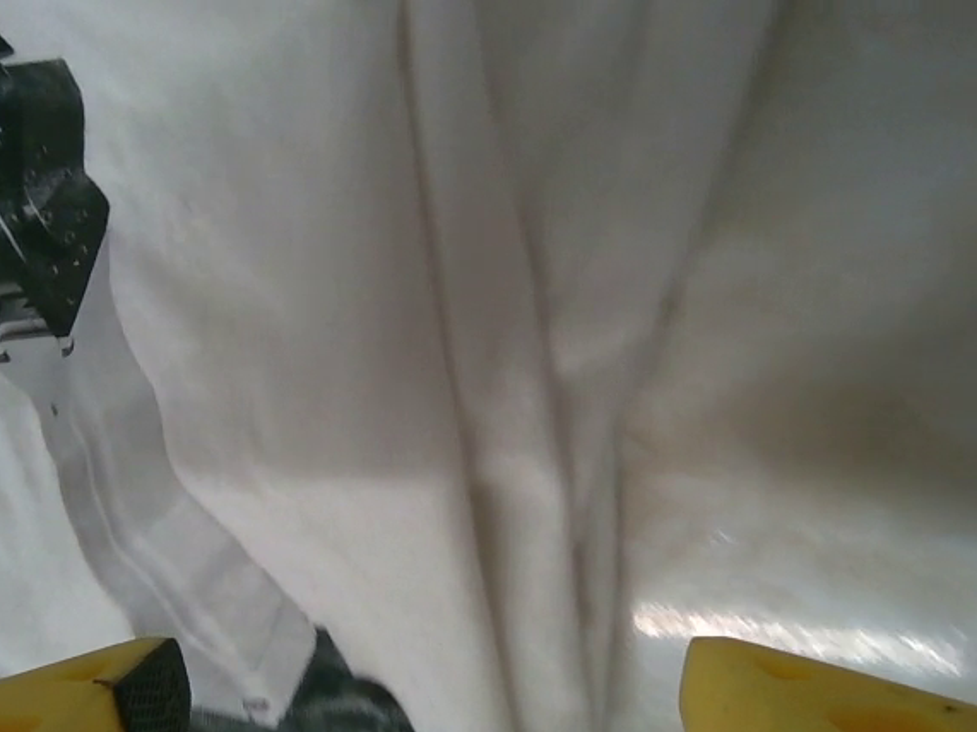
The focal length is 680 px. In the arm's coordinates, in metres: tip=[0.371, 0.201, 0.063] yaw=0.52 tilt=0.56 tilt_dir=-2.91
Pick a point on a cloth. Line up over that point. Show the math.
Cloth: pixel (385, 146)
Where the gripper would land: (561, 530)
Gap right in the picture ≈ -0.035 m
Gap up in the picture ≈ 0.073 m
Picture right, in the arm's axes = (cos(yaw), sin(yaw)) = (cos(0.52), sin(0.52)) = (0.868, 0.497)
Picture up, in the arm's axes = (-sin(yaw), cos(yaw)) = (-0.497, 0.868)
Move = gap right × picture right + gap up × picture up = -0.035 × (0.868, 0.497) + 0.073 × (-0.497, 0.868) = (-0.067, 0.046) m
Target = tip + move = (0.371, 0.201) + (-0.067, 0.046) = (0.304, 0.247) m
Length of the move = √((-0.067)² + 0.046²) = 0.081 m
Lined up before moving (within 0.02 m)? 0.081 ≥ 0.02, so no
